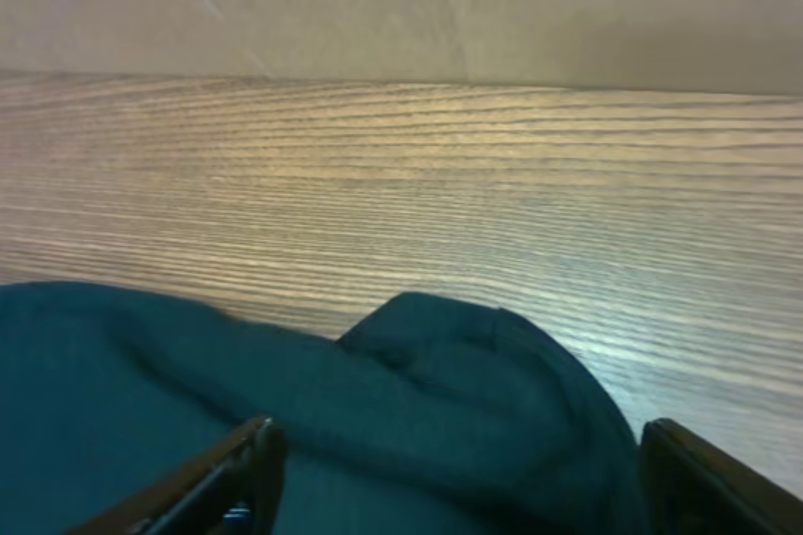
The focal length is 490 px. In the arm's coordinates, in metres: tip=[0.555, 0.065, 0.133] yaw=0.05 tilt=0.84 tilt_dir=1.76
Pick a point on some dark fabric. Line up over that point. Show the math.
Dark fabric: at (459, 437)
Spot straight below the gripper: (503, 459)
Gap right in the picture ~ -0.020 m
Gap up in the picture ~ 0.009 m
Picture right, in the arm's axes = (cos(yaw), sin(yaw)) = (cos(0.05), sin(0.05)) = (0.999, 0.050)
Picture up, in the arm's axes = (-sin(yaw), cos(yaw)) = (-0.050, 0.999)
Move = gap right * picture right + gap up * picture up = -0.020 * (0.999, 0.050) + 0.009 * (-0.050, 0.999) = (-0.020, 0.008) m
Target = tip + move = (0.555, 0.065) + (-0.020, 0.008) = (0.535, 0.073) m
Length of the move = sqrt((-0.020)**2 + 0.008**2) = 0.022 m
Lined up to begin with (within 0.02 m)? 0.022 >= 0.02, so no
